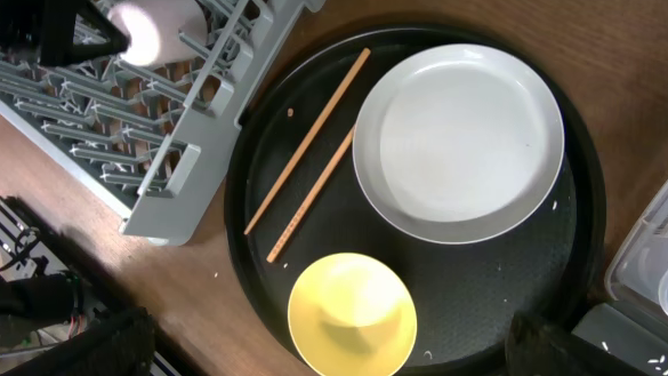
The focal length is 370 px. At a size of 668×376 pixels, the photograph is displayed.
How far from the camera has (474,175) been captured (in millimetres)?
358

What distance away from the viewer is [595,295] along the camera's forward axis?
324 mm

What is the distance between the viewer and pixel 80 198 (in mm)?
508

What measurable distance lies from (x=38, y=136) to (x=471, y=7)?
564 mm

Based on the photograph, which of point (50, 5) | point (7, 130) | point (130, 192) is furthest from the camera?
point (7, 130)

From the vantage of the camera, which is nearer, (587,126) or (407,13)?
(587,126)

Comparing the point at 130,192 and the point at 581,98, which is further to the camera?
the point at 130,192

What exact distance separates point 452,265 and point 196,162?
0.28m

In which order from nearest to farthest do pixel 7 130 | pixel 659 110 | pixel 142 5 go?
1. pixel 659 110
2. pixel 142 5
3. pixel 7 130

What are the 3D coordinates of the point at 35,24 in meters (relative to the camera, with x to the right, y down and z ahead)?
(-0.212, -0.116, 0.259)

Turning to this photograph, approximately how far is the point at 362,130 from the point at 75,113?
39.3 centimetres

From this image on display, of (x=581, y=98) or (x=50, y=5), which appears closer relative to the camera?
(x=50, y=5)

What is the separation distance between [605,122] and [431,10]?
0.20 meters

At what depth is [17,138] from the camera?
55.2cm

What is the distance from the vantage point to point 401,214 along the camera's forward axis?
0.37 meters

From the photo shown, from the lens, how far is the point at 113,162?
0.47 metres

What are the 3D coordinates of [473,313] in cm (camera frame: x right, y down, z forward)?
(13.2, 11.9, 35.0)

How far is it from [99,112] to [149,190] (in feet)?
0.57

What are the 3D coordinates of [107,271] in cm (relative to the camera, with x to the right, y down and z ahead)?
(-30.2, 11.2, 48.5)

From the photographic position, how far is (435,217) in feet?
1.20

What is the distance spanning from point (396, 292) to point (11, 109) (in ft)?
1.86

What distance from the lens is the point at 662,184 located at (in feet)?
1.04

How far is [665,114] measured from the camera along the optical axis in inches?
12.63
